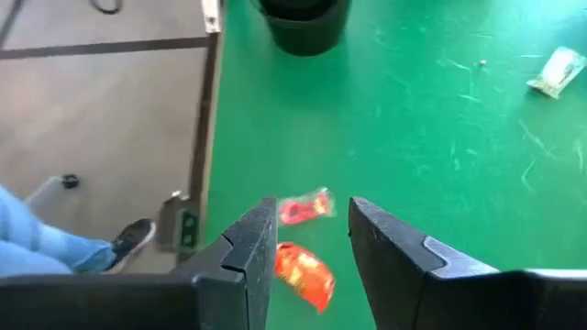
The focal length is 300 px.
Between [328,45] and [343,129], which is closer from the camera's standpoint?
[343,129]

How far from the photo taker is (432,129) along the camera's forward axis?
369 mm

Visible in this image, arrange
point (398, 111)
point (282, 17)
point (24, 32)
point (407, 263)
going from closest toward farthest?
point (407, 263) → point (282, 17) → point (398, 111) → point (24, 32)

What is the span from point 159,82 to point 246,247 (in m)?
1.657

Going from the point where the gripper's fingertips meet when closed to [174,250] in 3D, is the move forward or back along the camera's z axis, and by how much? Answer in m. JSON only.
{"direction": "forward", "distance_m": 0.195}

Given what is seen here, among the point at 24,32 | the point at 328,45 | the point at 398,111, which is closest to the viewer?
the point at 398,111

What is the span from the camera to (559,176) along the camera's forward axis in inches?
13.08

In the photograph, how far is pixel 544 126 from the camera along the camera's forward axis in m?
0.355

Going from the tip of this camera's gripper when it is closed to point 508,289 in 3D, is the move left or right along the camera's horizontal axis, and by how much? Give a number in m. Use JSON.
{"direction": "right", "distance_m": 0.018}

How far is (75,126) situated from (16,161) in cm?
32.0

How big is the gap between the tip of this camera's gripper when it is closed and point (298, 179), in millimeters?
256

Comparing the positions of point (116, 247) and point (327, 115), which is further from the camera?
point (116, 247)

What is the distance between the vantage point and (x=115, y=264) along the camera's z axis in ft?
3.655

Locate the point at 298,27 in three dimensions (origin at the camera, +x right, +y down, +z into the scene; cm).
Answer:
(0.9, -16.7, 36.5)

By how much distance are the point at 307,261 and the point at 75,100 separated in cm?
173.0

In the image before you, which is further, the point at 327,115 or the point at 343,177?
the point at 327,115

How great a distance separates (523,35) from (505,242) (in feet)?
0.947

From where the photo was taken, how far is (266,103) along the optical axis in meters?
0.410

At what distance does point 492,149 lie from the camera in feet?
1.154

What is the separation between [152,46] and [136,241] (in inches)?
41.99

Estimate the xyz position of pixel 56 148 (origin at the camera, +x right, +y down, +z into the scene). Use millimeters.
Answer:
(-1142, -74, 1436)

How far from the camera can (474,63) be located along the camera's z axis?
39.6 cm

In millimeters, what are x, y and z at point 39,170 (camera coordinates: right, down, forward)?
(-1191, 33, 1398)

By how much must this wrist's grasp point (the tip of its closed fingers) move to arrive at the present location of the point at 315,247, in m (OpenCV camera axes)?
(0.017, 0.075, 0.224)

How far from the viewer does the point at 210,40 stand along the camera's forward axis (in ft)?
1.506

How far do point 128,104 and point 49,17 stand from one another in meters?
0.939

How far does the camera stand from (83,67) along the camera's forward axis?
1.625 m
